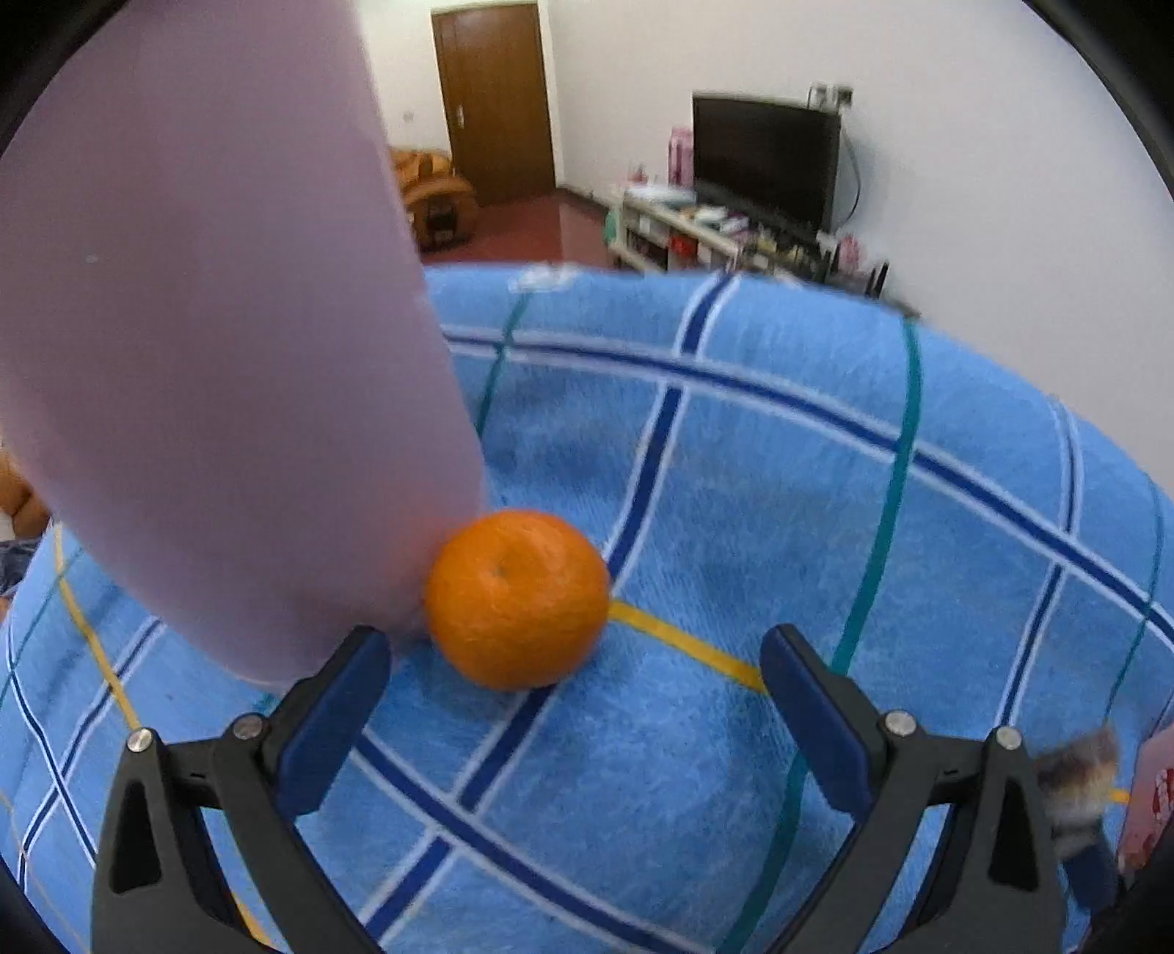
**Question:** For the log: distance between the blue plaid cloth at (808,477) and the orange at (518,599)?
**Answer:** About 3.3 inches.

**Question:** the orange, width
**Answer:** About 1.8 inches.

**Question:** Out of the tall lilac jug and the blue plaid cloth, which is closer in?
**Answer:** The tall lilac jug.

